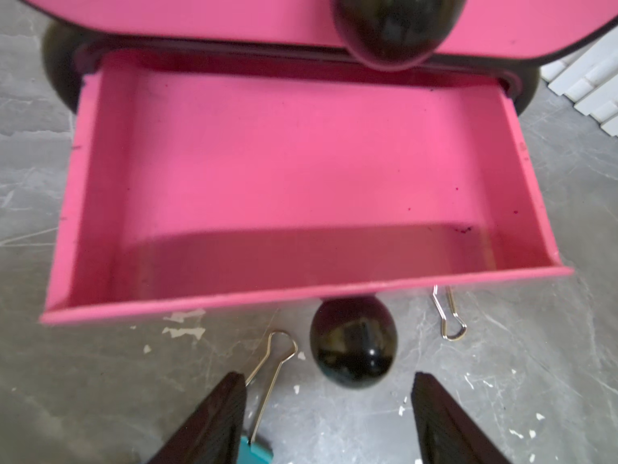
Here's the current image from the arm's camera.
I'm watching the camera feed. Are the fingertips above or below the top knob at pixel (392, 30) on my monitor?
below

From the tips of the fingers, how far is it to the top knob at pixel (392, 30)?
approx. 0.099 meters

